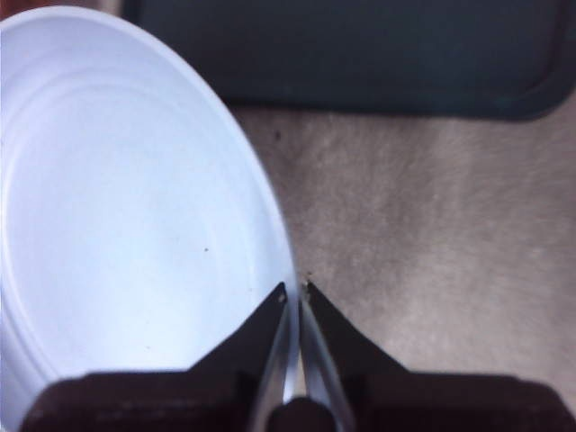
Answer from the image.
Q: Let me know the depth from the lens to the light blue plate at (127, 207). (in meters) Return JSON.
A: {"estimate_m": 0.173}
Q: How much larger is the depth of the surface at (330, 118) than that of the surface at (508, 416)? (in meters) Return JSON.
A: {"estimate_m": 0.175}
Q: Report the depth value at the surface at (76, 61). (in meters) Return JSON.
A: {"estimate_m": 0.155}
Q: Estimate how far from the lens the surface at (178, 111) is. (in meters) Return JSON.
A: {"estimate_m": 0.149}
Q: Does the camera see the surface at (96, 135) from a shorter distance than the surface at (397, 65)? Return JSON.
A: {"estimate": true}
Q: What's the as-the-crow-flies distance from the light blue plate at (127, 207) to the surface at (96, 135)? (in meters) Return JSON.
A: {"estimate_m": 0.032}
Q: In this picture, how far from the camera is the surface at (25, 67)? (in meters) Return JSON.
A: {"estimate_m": 0.160}
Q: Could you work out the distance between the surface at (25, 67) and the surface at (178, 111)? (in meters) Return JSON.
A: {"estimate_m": 0.068}
